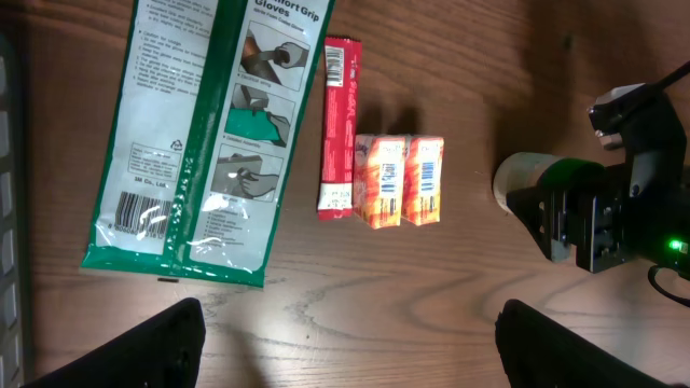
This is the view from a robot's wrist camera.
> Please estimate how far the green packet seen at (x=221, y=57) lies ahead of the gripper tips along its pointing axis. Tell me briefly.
20.8 cm more.
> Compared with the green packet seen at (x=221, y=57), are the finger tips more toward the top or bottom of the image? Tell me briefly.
The finger tips are nearer the bottom of the image than the green packet seen at (x=221, y=57).
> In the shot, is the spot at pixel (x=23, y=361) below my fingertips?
Yes.
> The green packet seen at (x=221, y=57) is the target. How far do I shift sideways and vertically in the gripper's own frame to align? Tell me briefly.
Shift 9.4 cm to the left and 5.0 cm up.
